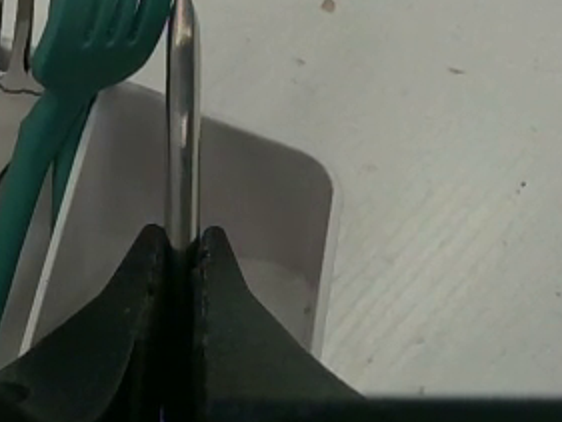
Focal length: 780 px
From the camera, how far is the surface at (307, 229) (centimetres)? Depth: 16.3 centimetres.
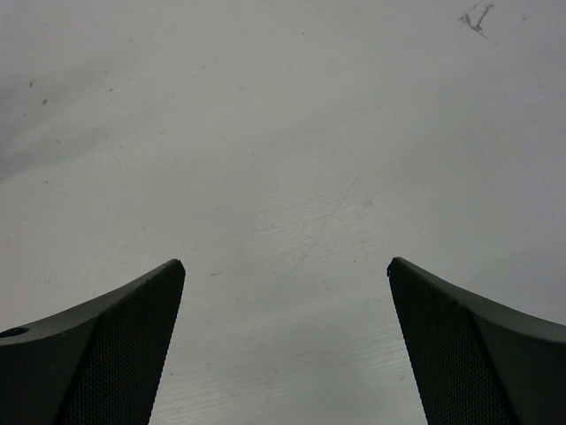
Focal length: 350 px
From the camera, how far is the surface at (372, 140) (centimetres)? Depth: 32.1 centimetres.
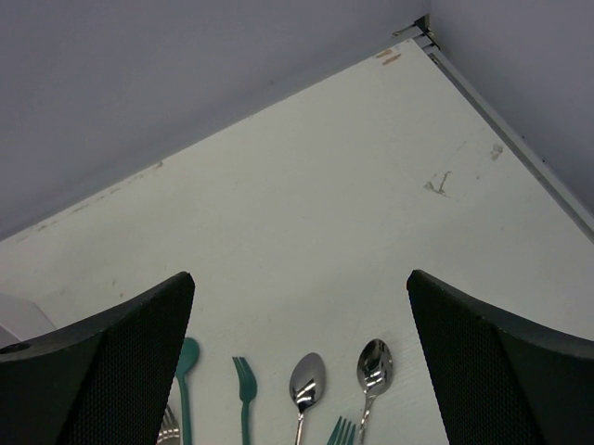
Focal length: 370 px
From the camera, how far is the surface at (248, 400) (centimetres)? Depth: 38.0 centimetres.
